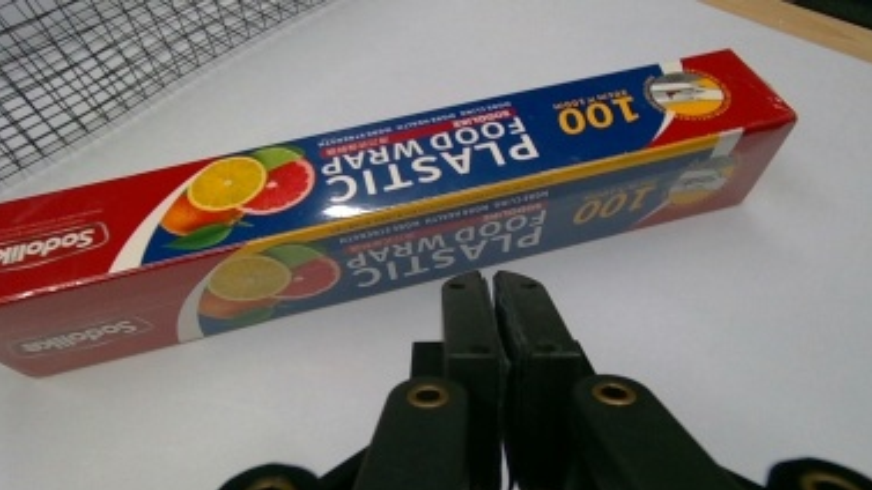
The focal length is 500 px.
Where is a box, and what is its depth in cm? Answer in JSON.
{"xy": [114, 269], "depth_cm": 17.8}
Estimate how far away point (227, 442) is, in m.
0.197
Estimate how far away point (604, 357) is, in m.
0.211
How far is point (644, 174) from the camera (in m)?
0.209
